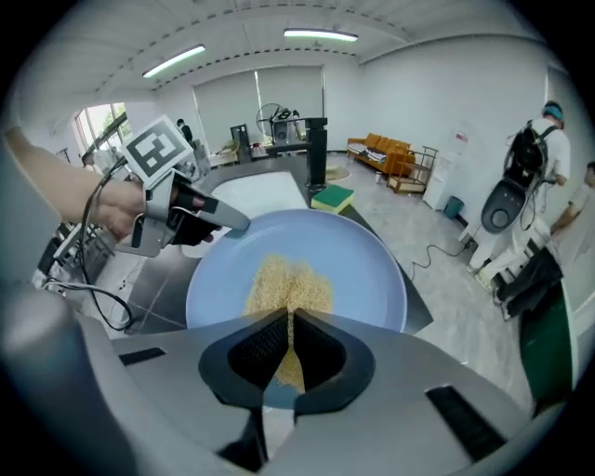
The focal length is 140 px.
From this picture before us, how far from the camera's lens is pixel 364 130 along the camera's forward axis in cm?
292.8

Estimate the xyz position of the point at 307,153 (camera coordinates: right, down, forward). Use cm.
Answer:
(2.8, -22.0, 33.0)

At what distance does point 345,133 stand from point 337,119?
17.36 inches

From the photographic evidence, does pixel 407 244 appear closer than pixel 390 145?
Yes

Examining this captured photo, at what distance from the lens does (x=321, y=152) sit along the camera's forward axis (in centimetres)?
31.5

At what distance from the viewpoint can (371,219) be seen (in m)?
1.480

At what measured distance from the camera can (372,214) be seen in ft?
5.070

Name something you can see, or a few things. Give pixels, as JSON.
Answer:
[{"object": "sponge", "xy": [289, 280]}, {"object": "plate", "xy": [363, 265]}]

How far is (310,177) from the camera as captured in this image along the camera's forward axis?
14.24 inches

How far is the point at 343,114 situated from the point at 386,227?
11.168ft

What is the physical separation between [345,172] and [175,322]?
5.036 ft

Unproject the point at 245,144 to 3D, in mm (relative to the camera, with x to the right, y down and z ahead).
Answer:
(-1209, -2271, 2903)

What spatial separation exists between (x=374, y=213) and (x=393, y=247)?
540 millimetres

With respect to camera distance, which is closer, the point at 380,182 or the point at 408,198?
the point at 408,198

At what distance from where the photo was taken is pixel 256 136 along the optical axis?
3123mm

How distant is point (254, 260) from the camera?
0.207m

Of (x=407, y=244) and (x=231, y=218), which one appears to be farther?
(x=407, y=244)

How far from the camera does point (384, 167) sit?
2.072 m
